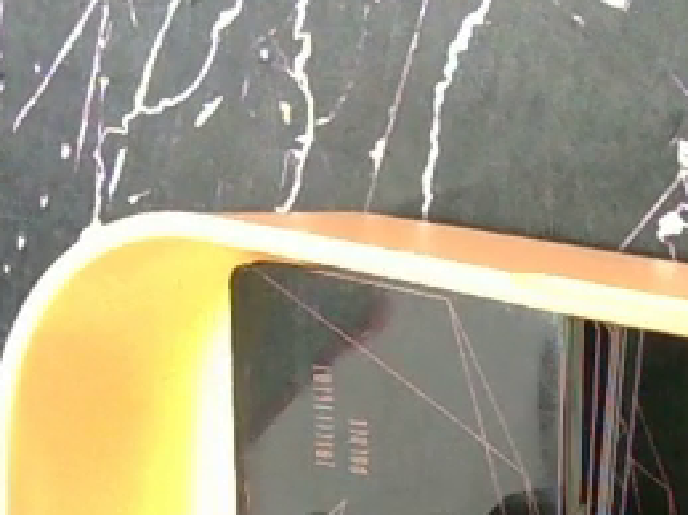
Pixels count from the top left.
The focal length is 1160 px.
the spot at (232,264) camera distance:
17cm
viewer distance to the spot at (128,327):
17cm
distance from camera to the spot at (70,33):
22cm
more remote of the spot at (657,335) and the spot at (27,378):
the spot at (27,378)
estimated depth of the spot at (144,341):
17cm
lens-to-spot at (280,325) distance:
17cm
